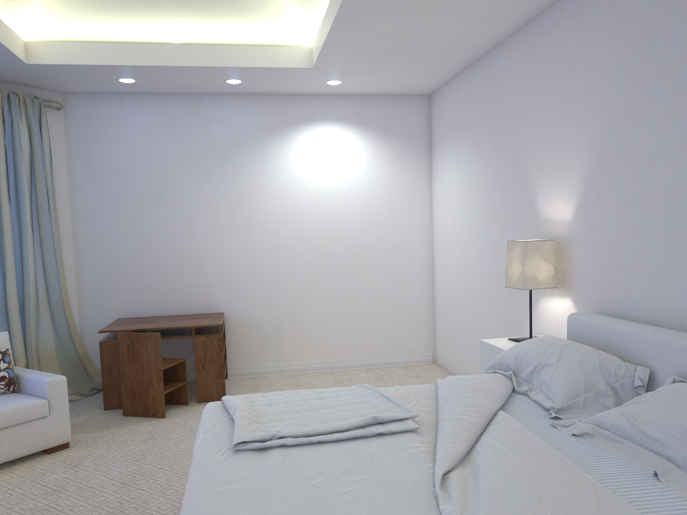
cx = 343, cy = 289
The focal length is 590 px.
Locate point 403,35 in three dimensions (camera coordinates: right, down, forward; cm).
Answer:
(38, -162, 379)

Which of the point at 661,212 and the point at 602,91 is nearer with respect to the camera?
the point at 661,212

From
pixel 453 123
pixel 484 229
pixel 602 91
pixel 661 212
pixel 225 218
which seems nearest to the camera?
pixel 661 212

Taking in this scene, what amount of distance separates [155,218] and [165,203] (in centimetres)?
15

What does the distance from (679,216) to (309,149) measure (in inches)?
136

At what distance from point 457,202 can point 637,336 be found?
2.61m

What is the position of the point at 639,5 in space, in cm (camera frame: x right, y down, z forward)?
(131, -126, 263)

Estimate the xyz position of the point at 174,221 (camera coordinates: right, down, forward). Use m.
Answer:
(-1.47, -0.59, 5.16)

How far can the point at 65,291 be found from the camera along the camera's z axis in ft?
16.2

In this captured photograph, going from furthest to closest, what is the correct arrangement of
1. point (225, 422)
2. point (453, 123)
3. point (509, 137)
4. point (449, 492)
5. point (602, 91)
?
point (453, 123) > point (509, 137) > point (602, 91) > point (225, 422) > point (449, 492)

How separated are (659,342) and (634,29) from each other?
1414 mm

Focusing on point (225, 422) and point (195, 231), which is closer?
point (225, 422)

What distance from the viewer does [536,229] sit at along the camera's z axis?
11.9 feet

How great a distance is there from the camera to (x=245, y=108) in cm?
518

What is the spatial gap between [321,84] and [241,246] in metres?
1.54

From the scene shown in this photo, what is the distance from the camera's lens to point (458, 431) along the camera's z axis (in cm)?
204

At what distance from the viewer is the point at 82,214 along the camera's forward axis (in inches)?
198

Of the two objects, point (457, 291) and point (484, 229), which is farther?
point (457, 291)

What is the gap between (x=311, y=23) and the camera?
14.2 ft

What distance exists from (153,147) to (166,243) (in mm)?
823

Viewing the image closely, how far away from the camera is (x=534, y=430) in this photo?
219cm

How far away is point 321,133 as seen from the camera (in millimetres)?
5315

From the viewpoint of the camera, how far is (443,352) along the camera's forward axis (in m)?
5.44
